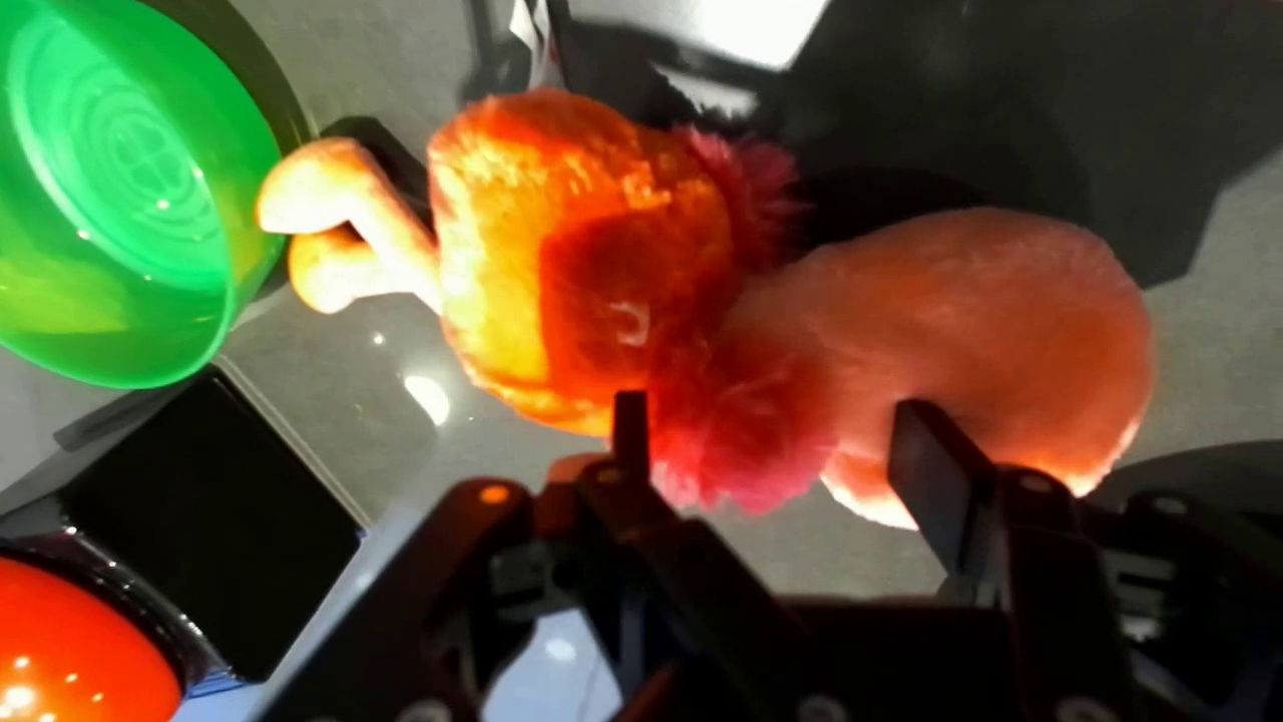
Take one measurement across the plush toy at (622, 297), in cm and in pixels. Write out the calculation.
Physical span ≈ 22.4 cm
Edge pixels: (260, 201), (1133, 433)
Span in the image = √((1133 - 260)² + (433 - 201)²) = 903 px
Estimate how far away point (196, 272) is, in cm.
25.7
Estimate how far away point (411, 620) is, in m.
0.089
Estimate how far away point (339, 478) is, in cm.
30.6
